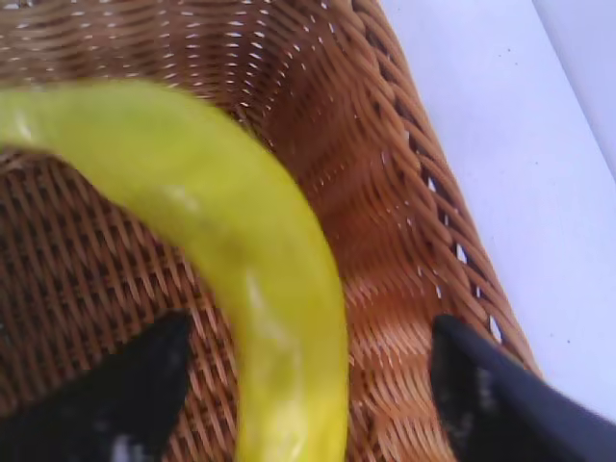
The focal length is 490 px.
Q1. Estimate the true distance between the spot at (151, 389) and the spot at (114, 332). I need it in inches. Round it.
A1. About 4 in apart.

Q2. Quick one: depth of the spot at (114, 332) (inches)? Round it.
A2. 7 in, roughly.

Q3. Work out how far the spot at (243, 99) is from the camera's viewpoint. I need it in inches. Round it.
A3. 8 in, roughly.

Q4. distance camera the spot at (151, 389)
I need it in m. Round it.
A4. Maybe 0.09 m.

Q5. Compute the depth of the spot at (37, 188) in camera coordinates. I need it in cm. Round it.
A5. Somewhere near 18 cm.

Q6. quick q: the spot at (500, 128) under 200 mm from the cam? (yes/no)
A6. No

